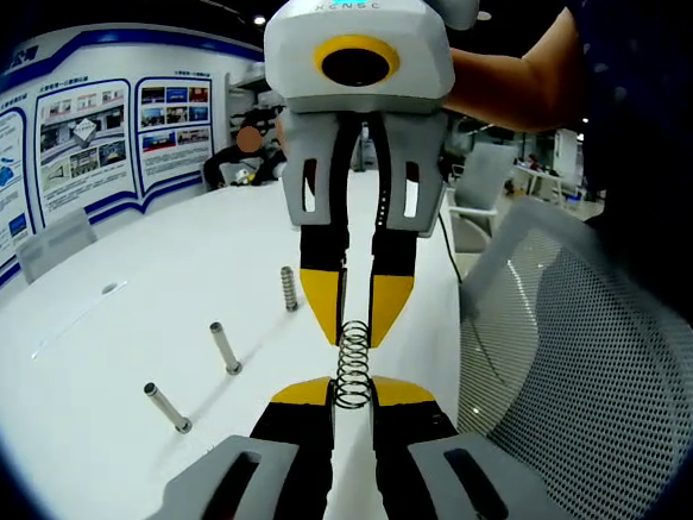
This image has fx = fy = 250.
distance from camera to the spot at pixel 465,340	27.7 centimetres
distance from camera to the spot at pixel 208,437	14.6 centimetres
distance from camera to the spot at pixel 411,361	23.2 centimetres
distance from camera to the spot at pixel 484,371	21.5 centimetres
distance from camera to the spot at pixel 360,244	48.8 centimetres
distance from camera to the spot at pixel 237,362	21.5 centimetres
